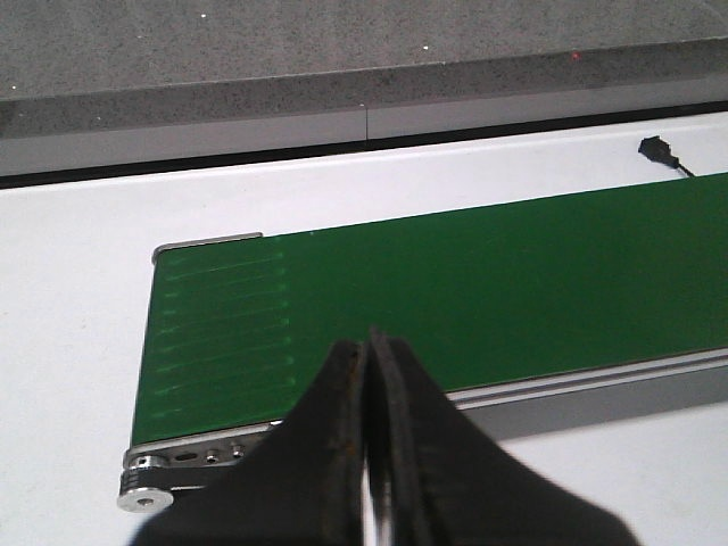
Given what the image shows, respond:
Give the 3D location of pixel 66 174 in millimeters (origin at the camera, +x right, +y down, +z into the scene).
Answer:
(-309, -76, 583)

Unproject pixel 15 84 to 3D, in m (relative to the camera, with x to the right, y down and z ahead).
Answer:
(-0.328, -0.153, 0.528)

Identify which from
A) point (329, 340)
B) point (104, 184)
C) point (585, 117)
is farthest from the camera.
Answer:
point (585, 117)

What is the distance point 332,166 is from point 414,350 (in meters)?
0.30

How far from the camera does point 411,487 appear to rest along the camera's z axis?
7.0 cm

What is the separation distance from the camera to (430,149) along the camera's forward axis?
1.987ft

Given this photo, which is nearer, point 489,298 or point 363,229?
point 489,298

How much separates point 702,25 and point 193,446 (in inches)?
24.37

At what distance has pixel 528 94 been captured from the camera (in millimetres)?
585

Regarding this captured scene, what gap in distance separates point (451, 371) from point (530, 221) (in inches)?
5.76

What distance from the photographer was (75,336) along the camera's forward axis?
441 mm

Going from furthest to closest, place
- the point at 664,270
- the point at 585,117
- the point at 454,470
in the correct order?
1. the point at 585,117
2. the point at 664,270
3. the point at 454,470

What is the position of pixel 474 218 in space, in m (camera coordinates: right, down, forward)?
(0.083, -0.022, 0.421)

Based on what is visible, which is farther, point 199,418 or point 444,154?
point 444,154

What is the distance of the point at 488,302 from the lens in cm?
36.6

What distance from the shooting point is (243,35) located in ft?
1.94

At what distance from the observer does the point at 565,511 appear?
6.1 centimetres

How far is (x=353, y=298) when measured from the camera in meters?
0.37

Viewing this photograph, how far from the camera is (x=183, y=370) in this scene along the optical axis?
0.34 m

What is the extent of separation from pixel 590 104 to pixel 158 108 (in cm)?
44.6

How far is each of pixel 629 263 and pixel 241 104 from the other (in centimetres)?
37.3

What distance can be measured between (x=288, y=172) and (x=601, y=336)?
1.161 ft

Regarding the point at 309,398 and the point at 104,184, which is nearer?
the point at 309,398
